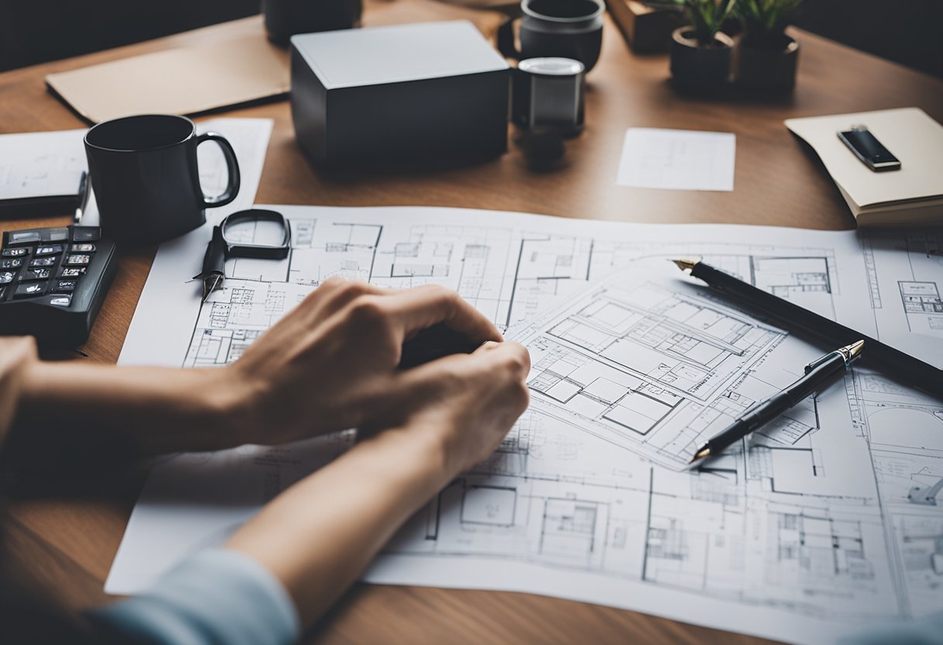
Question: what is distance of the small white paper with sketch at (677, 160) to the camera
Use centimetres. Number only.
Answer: 113.9

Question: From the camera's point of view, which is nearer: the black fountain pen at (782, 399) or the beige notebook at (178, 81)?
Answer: black fountain pen

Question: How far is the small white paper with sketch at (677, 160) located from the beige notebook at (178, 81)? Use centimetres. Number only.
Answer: 48.4

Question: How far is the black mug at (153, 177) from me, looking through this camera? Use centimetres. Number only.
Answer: 98.7

